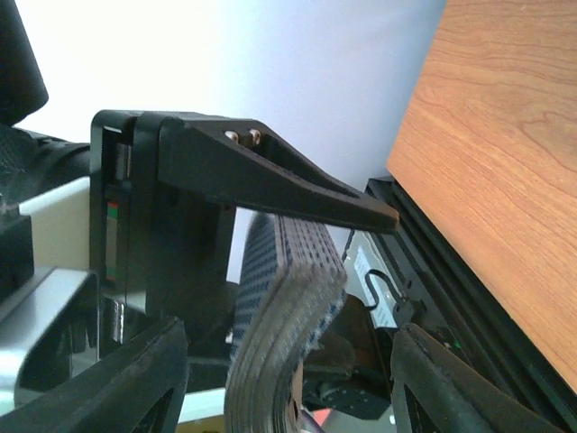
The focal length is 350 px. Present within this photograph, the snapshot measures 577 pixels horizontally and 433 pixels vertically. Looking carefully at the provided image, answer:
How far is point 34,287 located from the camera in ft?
0.27

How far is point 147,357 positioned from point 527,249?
0.857ft

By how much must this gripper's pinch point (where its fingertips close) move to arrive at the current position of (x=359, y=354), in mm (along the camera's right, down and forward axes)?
(50, 67, 162)

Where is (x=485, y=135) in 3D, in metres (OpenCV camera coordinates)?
(0.169, -0.069, 0.302)

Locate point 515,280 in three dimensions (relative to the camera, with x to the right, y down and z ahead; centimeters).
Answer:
(16.2, 4.7, 25.1)

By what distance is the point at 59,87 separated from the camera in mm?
453

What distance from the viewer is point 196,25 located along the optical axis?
0.43 metres

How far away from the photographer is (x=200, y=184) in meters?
0.11

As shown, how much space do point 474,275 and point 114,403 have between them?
314mm

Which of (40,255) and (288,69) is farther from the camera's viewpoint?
(288,69)

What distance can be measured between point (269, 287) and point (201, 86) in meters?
0.44

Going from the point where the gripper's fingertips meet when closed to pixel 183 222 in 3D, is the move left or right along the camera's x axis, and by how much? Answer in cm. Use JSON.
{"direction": "left", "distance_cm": 3.8}

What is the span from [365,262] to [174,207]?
429 millimetres

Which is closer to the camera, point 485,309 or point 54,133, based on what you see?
point 485,309

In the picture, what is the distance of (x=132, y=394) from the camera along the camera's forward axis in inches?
2.64

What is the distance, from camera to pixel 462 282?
1.075 feet

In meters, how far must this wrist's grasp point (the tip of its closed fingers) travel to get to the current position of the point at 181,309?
0.06

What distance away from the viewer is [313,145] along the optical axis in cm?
52.1

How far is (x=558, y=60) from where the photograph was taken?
0.790 ft

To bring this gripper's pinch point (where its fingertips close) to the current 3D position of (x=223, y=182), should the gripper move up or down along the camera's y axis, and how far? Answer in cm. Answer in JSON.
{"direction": "up", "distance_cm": 4.4}

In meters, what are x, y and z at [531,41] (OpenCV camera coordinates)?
(0.185, -0.133, 0.267)

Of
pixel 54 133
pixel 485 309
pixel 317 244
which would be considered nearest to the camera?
pixel 317 244

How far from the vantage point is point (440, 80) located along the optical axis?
38.0 centimetres

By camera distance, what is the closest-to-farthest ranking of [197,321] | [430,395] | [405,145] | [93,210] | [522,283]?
[430,395] → [93,210] → [197,321] → [522,283] → [405,145]

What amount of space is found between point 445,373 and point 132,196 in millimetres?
99

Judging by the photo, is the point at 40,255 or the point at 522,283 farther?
the point at 522,283

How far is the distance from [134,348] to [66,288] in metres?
0.03
